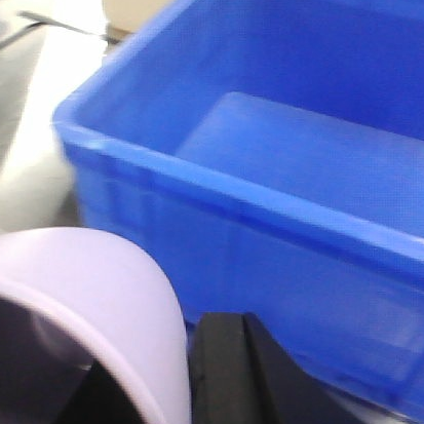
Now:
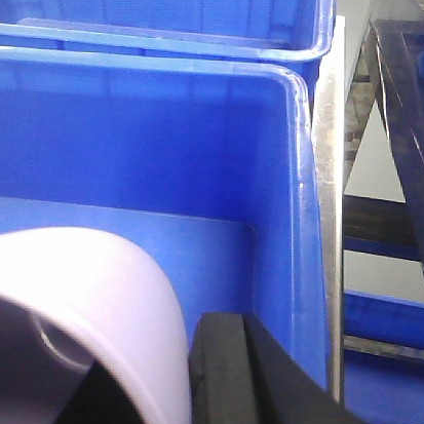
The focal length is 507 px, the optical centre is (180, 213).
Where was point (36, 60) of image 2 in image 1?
out of view
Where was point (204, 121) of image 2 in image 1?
out of view
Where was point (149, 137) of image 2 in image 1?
out of view
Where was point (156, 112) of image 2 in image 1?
out of view
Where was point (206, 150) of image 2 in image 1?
out of view
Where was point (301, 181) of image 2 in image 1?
out of view
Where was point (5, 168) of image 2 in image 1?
[371, 96]
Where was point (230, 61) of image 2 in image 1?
out of view
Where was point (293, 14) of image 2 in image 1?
out of view
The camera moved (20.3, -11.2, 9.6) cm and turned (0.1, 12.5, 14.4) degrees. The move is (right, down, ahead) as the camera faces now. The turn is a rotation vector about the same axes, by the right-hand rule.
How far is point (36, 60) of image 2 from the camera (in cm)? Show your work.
Same point in image 1: out of view, so can't triangulate
Depth by eye ≈ 38.0 cm
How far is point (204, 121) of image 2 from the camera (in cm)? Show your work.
Same point in image 1: out of view, so can't triangulate
Depth by eye ≈ 39.8 cm
